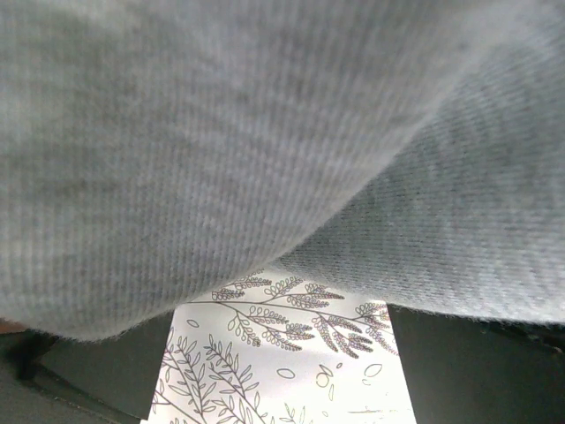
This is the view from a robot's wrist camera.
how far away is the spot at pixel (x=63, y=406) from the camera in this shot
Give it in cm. Estimated at 7.2 centimetres.
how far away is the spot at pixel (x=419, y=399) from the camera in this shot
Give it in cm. Estimated at 10.9 centimetres.
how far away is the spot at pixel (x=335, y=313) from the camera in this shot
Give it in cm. Estimated at 15.6 centimetres.
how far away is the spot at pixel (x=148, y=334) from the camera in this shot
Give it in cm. Estimated at 11.4 centimetres.
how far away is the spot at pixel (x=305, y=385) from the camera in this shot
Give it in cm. Estimated at 14.9 centimetres.
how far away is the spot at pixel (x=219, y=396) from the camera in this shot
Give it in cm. Estimated at 14.7 centimetres.
